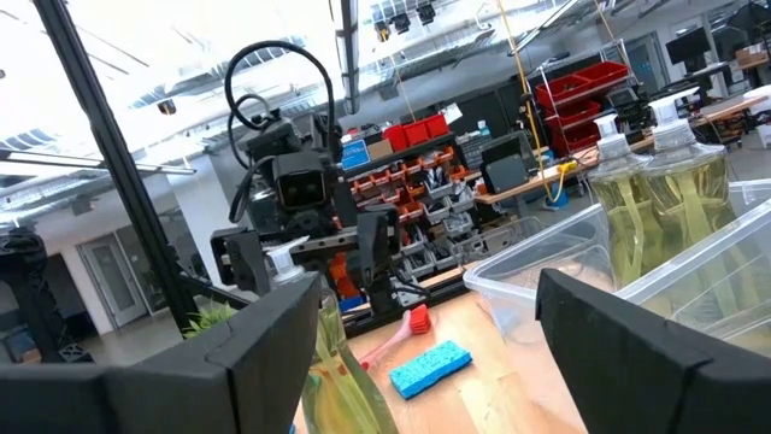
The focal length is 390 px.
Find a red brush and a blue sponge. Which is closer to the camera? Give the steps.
Red brush: at (416, 320), depth: about 67.3 cm
Blue sponge: at (416, 375), depth: about 50.8 cm
Depths: 50.8 < 67.3
Answer: blue sponge
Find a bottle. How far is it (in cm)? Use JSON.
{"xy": [617, 181], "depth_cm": 39.2}
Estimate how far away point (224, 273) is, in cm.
37.4
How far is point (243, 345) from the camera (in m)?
0.06
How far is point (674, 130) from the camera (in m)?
0.33
